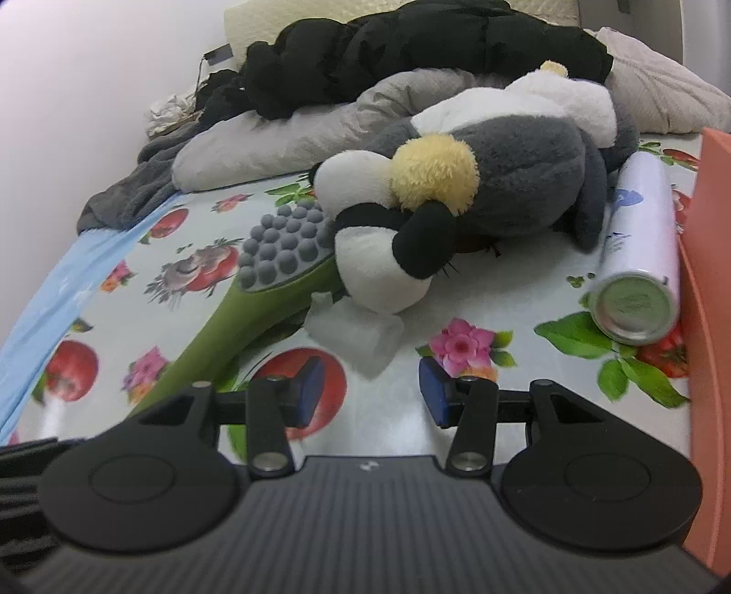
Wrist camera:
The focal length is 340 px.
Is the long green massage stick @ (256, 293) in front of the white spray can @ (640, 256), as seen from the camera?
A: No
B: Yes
A
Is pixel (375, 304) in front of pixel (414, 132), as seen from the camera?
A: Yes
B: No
A
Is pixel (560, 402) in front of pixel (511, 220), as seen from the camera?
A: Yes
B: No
A
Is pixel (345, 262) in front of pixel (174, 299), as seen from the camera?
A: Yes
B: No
A
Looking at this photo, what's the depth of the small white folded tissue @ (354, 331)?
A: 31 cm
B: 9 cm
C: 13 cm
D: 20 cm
D
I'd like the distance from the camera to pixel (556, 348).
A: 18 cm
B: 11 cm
A
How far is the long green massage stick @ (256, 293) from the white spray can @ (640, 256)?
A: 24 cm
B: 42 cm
A
